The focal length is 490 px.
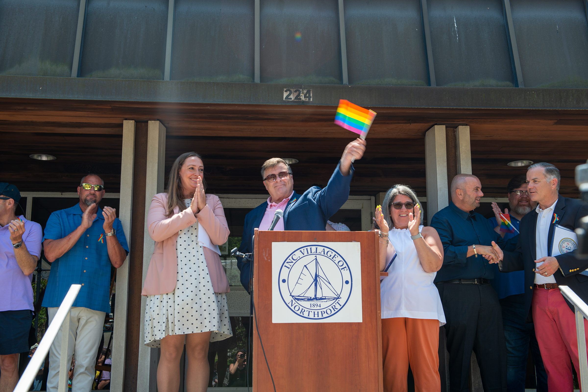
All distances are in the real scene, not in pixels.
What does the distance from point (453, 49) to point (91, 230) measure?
337 centimetres

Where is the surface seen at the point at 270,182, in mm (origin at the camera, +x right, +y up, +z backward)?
(-171, 97, -3498)

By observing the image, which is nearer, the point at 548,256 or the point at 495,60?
the point at 548,256

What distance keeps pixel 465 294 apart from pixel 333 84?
1906 millimetres

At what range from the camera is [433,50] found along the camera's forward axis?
13.7 feet

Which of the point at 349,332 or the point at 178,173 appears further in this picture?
the point at 178,173

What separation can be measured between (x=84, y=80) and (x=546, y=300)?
12.2 feet

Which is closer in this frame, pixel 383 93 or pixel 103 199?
pixel 383 93

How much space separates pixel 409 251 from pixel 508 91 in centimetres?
162

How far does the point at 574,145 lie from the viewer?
500 cm

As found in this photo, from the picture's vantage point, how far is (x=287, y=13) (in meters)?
4.15

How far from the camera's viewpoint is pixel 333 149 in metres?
5.11

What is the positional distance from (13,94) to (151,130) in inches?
41.1

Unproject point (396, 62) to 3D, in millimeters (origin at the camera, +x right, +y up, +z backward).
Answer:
(863, 1130, -4129)

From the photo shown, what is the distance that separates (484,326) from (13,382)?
358 cm

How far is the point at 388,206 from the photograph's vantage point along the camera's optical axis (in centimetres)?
352

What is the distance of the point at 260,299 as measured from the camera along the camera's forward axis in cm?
253

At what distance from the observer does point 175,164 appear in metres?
3.61

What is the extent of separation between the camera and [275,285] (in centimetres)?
255

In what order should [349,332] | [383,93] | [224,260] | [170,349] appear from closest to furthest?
[349,332] < [170,349] < [383,93] < [224,260]

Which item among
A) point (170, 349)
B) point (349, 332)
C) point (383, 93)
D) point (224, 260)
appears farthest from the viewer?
point (224, 260)

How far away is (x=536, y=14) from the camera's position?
4281 millimetres

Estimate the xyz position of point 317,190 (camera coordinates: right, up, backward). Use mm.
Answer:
(160, 41, -3342)
